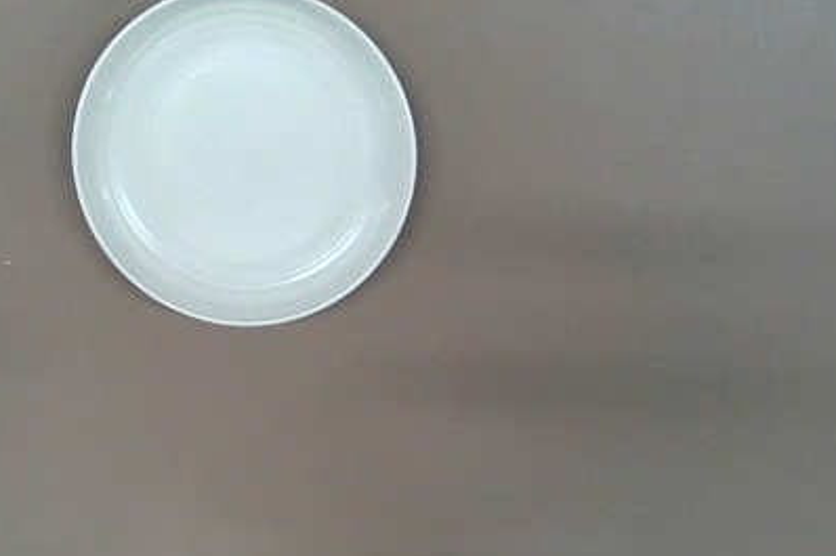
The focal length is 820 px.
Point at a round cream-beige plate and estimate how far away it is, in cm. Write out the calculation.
Pixel: (244, 152)
Opposite edges: (72, 154), (416, 154)
Size in pixels = 416 - 72 = 344 px
True size ≈ 19.8 cm
Distance = focal length * true size / size in pixels = 820 * 19.8 / 344 = 47.2 cm
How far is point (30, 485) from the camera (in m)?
0.567
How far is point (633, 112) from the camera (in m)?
0.479
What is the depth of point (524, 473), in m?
0.563
